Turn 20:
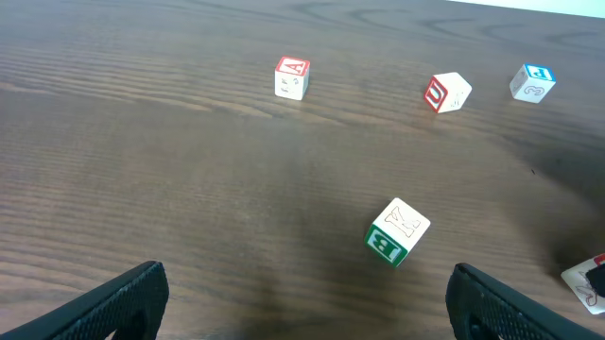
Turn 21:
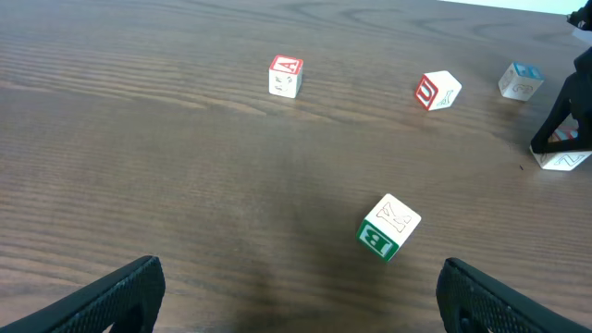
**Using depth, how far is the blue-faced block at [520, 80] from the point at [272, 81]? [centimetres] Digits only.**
28.4

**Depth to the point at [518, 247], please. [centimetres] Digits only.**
23.6

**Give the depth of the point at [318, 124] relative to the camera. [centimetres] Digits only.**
30.4

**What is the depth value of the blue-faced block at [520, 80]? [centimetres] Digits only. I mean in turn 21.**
34.1

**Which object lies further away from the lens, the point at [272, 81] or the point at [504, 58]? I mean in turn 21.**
point at [504, 58]

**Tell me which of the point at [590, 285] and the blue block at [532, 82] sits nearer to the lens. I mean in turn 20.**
point at [590, 285]

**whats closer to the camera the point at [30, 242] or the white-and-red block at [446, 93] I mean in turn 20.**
point at [30, 242]

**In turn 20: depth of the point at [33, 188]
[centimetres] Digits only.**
23.6

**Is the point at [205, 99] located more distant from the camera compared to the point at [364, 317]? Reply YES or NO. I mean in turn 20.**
YES

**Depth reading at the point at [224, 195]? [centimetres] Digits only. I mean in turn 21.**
24.4

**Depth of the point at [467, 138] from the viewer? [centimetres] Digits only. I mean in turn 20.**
31.2

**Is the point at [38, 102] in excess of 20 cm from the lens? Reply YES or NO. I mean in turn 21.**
YES

